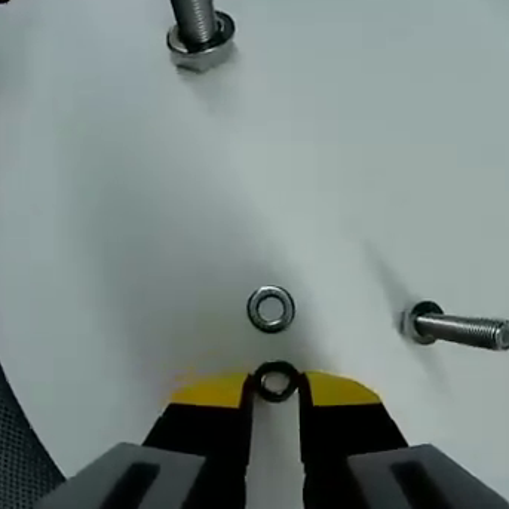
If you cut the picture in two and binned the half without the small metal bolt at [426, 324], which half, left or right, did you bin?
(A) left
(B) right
A
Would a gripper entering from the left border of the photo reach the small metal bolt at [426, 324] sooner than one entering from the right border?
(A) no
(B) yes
A
